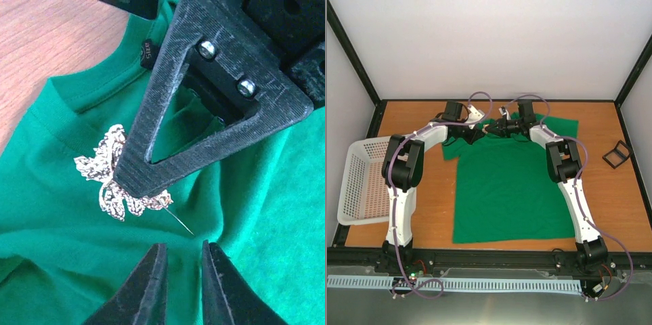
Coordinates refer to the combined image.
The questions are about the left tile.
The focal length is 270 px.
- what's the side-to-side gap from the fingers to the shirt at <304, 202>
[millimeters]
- 77 mm to the right
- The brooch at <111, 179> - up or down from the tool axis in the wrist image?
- up
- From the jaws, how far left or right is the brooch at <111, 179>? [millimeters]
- 31 mm to the left
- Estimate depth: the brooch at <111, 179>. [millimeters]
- approximately 113 mm
